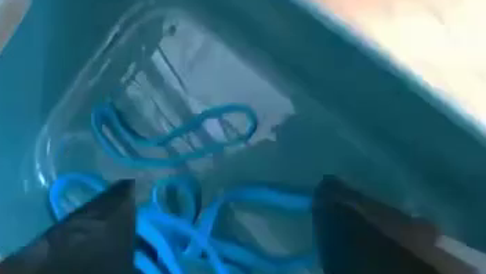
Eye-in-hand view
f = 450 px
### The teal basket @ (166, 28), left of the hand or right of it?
Left.

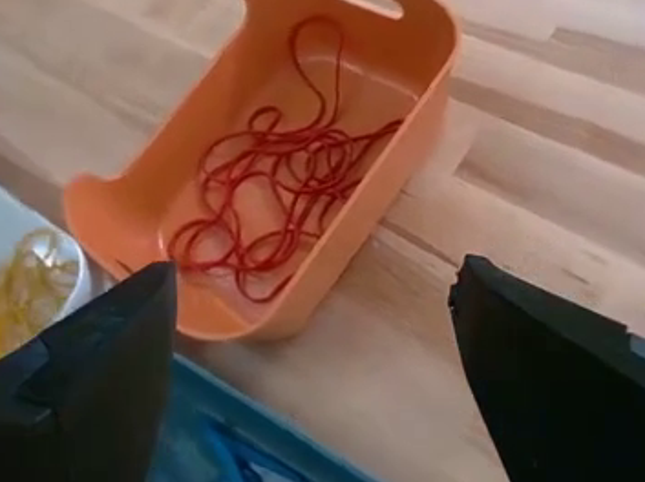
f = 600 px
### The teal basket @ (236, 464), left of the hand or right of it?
Left.

